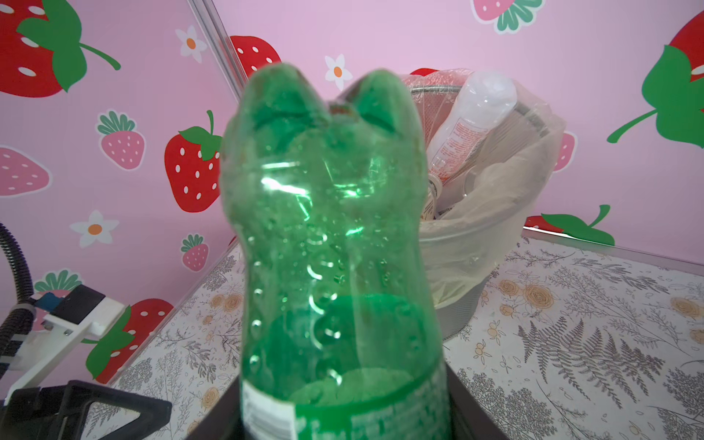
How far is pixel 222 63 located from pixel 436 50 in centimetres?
48.1

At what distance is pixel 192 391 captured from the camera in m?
0.423

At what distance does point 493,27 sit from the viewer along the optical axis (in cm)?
33.7

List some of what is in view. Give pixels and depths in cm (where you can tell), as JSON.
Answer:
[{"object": "green bottle", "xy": [327, 248]}, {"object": "bag", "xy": [495, 198], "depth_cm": 18.1}, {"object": "bin", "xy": [468, 248], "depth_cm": 18.2}]

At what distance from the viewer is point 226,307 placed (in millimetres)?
520

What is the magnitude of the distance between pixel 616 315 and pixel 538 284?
3.74 inches

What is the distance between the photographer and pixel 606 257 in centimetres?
41.6

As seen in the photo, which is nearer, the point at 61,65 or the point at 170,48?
the point at 61,65

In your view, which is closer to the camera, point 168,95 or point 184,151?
point 168,95

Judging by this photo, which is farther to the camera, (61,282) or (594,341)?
(61,282)

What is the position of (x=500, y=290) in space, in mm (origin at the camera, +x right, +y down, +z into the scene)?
(259, 121, 419)

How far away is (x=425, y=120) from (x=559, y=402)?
38.8cm

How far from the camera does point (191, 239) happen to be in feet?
1.987

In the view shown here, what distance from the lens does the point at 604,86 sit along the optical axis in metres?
0.321

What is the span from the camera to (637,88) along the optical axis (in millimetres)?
307

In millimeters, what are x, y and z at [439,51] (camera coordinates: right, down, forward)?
(143, -239, 386)

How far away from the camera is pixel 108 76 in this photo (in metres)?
0.426

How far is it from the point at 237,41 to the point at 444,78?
0.484 meters
